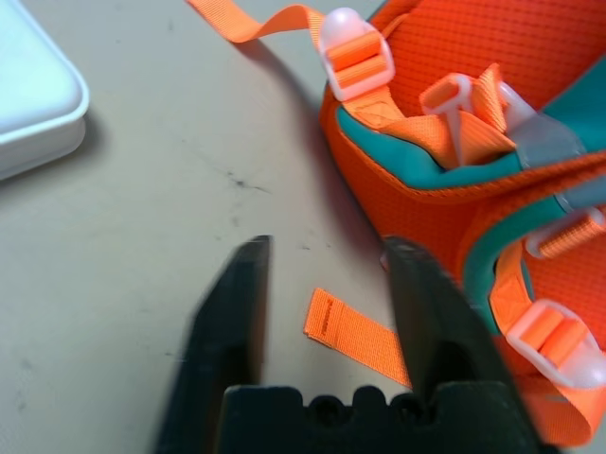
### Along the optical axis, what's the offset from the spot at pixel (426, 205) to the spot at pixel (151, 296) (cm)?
-2.8 cm

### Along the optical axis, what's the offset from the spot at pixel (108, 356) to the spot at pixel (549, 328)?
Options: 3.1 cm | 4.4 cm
4.4 cm

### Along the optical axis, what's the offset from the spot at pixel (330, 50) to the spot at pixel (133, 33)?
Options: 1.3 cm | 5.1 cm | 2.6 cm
2.6 cm

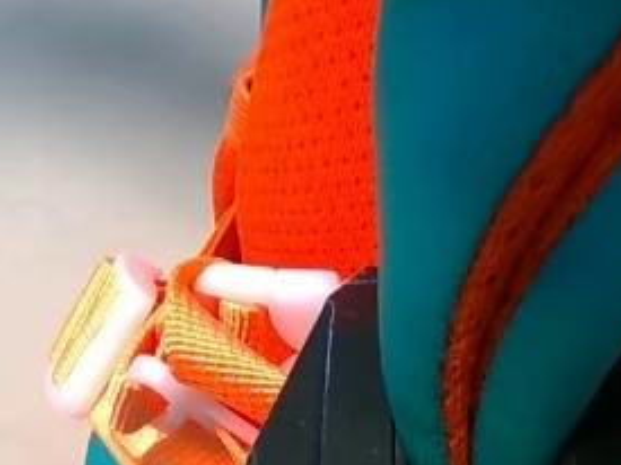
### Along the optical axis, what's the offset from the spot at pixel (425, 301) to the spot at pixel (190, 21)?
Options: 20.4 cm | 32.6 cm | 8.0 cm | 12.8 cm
32.6 cm

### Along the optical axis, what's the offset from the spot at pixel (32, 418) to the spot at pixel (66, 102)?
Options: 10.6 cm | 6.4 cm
10.6 cm

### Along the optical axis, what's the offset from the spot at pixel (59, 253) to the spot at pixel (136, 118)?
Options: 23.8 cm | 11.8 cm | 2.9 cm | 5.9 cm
5.9 cm

